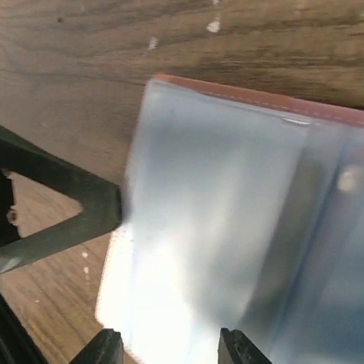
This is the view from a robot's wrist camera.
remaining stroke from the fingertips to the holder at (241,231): 1.5 centimeters
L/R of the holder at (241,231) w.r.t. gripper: Right
